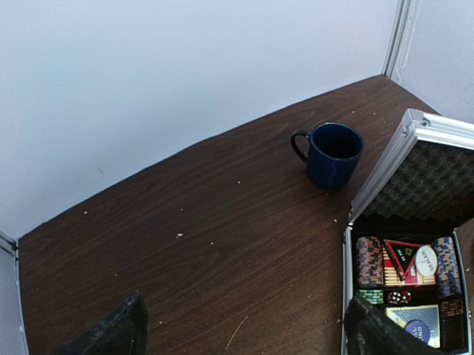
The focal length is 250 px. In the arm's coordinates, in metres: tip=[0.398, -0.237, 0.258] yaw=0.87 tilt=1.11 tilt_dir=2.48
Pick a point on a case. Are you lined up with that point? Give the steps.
Case: at (415, 197)
Going straight down, the gripper lands at: (257, 343)
Error right in the picture ~ 0.211 m
Error up in the picture ~ 0.143 m
Picture right, in the arm's axes = (cos(yaw), sin(yaw)) = (cos(0.87), sin(0.87)) = (0.645, 0.764)
Picture up, in the arm's axes = (-sin(yaw), cos(yaw)) = (-0.764, 0.645)
Move = error right * picture right + error up * picture up = 0.211 * (0.645, 0.764) + 0.143 * (-0.764, 0.645) = (0.027, 0.253) m
Goal = tip + move = (0.398, -0.237) + (0.027, 0.253) = (0.425, 0.016) m
Length of the move = sqrt(0.027**2 + 0.253**2) = 0.254 m
Lined up (within 0.02 m)? 0.254 >= 0.02, so no
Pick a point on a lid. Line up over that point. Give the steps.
Lid: at (420, 179)
Going straight down, the gripper lands at: (257, 343)
Error right in the picture ~ 0.192 m
Error up in the picture ~ 0.137 m
Picture right, in the arm's axes = (cos(yaw), sin(yaw)) = (cos(0.87), sin(0.87)) = (0.645, 0.764)
Picture up, in the arm's axes = (-sin(yaw), cos(yaw)) = (-0.764, 0.645)
Move = error right * picture right + error up * picture up = 0.192 * (0.645, 0.764) + 0.137 * (-0.764, 0.645) = (0.019, 0.235) m
Goal = tip + move = (0.398, -0.237) + (0.019, 0.235) = (0.417, -0.002) m
Length of the move = sqrt(0.019**2 + 0.235**2) = 0.236 m
Lined up before moving (within 0.02 m)? 0.236 >= 0.02, so no
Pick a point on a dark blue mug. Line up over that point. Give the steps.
Dark blue mug: at (336, 144)
Going straight down, the gripper lands at: (257, 343)
Error right in the picture ~ 0.148 m
Error up in the picture ~ 0.304 m
Picture right, in the arm's axes = (cos(yaw), sin(yaw)) = (cos(0.87), sin(0.87)) = (0.645, 0.764)
Picture up, in the arm's axes = (-sin(yaw), cos(yaw)) = (-0.764, 0.645)
Move = error right * picture right + error up * picture up = 0.148 * (0.645, 0.764) + 0.304 * (-0.764, 0.645) = (-0.137, 0.309) m
Goal = tip + move = (0.398, -0.237) + (-0.137, 0.309) = (0.261, 0.072) m
Length of the move = sqrt((-0.137)**2 + 0.309**2) = 0.338 m
Lined up before moving (within 0.02 m)? 0.338 >= 0.02, so no
